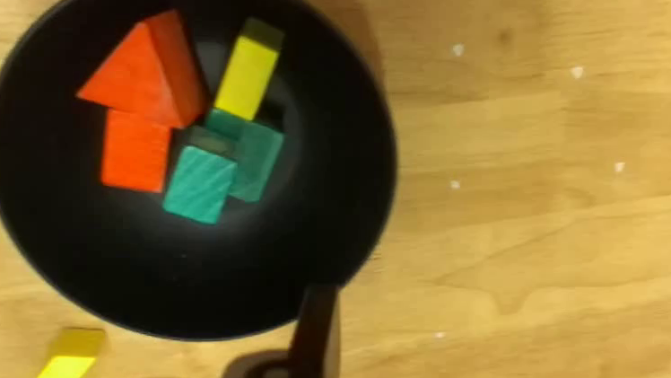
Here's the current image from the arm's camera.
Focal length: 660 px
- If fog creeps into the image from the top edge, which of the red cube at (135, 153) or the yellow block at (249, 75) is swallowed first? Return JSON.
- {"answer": "the yellow block"}
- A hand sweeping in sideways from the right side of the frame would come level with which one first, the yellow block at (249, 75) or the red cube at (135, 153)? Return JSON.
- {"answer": "the yellow block"}
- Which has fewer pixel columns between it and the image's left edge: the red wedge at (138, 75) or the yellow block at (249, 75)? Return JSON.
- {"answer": "the red wedge"}
